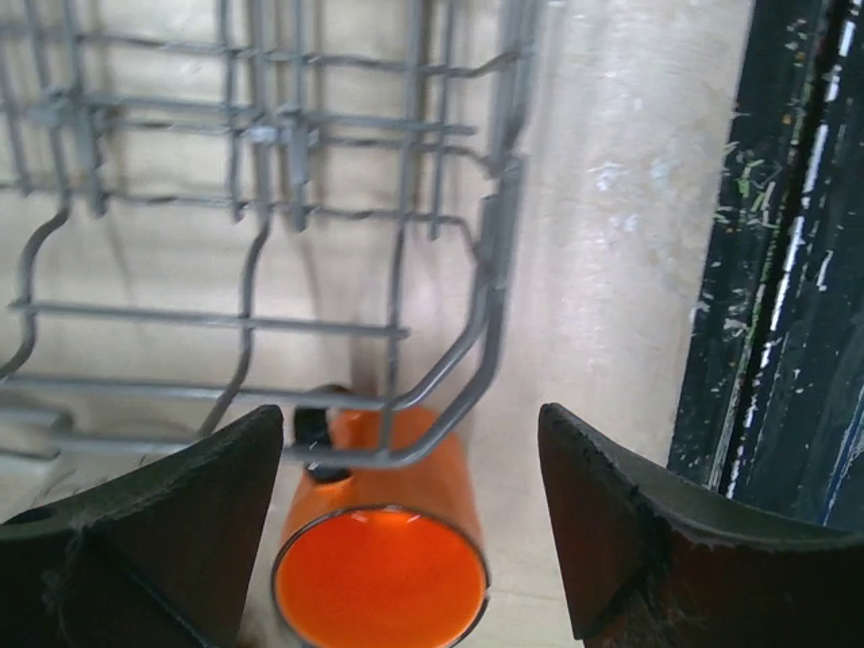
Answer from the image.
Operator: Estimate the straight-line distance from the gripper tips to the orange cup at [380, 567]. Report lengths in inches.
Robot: About 5.8 in
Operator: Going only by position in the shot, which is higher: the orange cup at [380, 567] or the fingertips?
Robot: The fingertips
